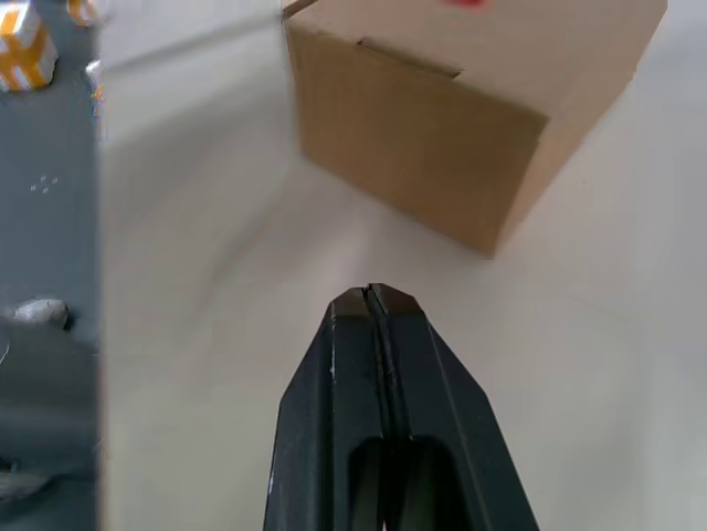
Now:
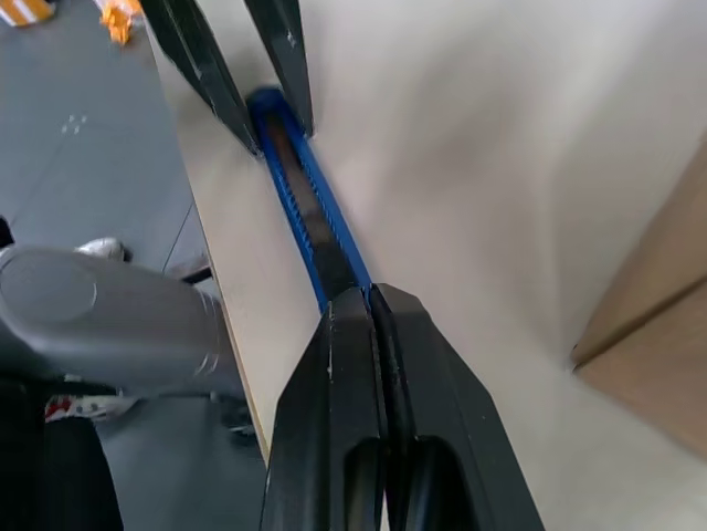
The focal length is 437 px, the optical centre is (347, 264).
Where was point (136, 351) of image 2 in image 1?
[49, 419]
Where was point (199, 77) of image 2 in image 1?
moved
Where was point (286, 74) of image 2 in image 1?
moved
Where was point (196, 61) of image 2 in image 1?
moved
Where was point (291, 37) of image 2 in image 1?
moved
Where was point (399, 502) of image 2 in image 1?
on the gripper
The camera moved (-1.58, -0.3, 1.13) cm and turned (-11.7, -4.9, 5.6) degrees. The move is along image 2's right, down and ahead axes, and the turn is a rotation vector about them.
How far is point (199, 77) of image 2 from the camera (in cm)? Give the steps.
Same point in image 1: it moved, so can't triangulate
Estimated depth ≈ 14.0 cm
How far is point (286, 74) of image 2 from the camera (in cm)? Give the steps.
Same point in image 1: it moved, so can't triangulate
Estimated depth ≈ 14.6 cm
